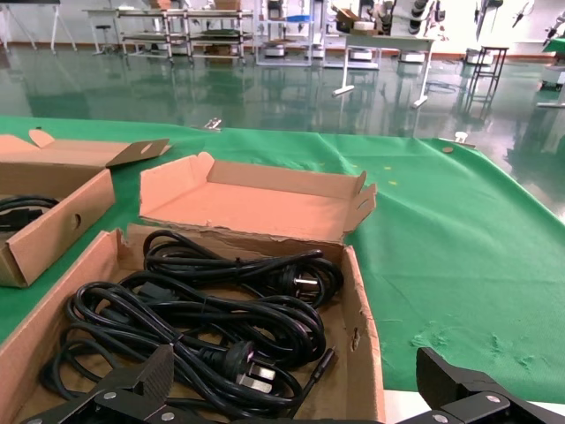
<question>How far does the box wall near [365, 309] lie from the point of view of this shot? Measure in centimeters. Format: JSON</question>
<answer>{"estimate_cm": 25.9}</answer>
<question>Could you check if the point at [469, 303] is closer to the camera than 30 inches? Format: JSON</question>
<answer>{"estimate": true}</answer>
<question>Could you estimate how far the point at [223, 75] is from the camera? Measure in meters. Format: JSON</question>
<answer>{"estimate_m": 3.951}</answer>
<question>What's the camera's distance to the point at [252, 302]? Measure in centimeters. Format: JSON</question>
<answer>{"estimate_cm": 28.7}</answer>
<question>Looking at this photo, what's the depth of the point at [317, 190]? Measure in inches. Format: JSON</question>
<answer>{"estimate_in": 19.6}</answer>
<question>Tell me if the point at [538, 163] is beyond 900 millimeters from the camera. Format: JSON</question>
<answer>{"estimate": true}</answer>
